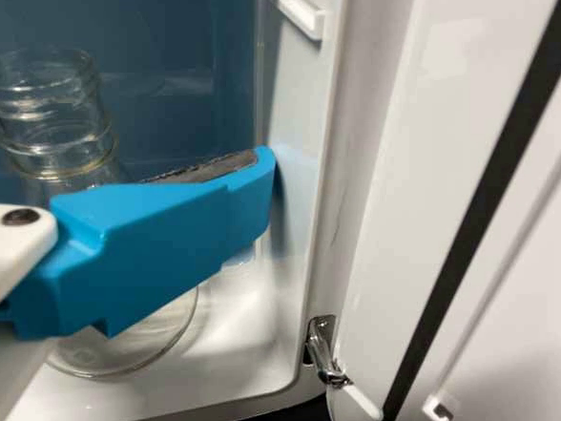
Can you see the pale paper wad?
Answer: No
Guess how far the flask at <49, 104> is from the lens. Answer in millimeters. Tell me briefly.
Answer: Looks like 129 mm.
What's the camera depth reading for pixel <260, 64>? Answer in millimeters. Tell me briefly.
Answer: 177 mm, roughly.
